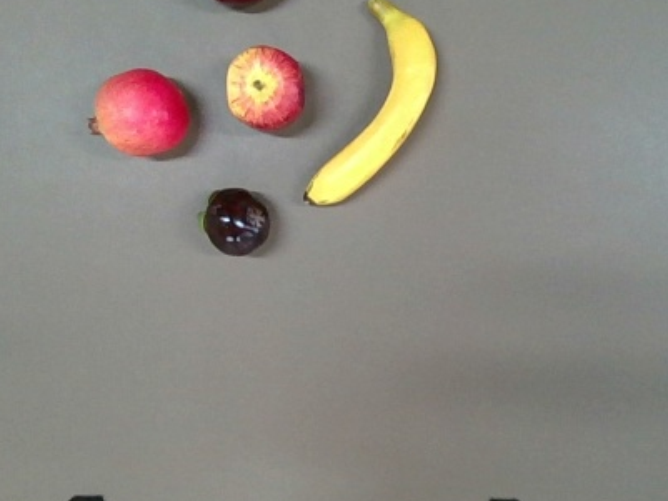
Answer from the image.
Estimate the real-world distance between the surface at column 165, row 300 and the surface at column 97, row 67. Approx. 230 mm.
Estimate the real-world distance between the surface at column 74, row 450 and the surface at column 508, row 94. Approx. 556 mm.
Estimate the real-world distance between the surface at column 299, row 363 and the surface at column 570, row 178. Approx. 311 mm.
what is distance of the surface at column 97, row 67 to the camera Approx. 618 mm.
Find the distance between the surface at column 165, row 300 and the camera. Approx. 635 mm.
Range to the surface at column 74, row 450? Approx. 655 mm.
